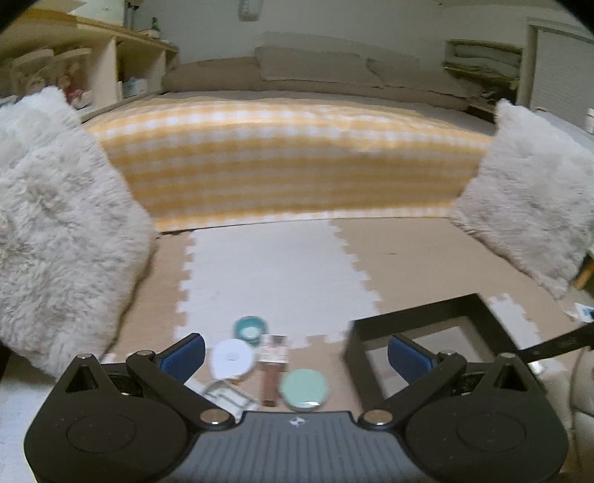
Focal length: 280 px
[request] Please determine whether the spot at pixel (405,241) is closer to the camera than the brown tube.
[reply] no
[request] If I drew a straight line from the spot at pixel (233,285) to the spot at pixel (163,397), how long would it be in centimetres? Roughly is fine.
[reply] roughly 36 centimetres
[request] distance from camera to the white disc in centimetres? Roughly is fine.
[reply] roughly 30 centimetres
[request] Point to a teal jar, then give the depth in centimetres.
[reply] (250,328), 34 centimetres
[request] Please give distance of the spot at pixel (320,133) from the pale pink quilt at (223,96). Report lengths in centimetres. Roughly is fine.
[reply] There isn't a pale pink quilt in this view.
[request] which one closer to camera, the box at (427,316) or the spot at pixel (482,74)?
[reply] the box at (427,316)
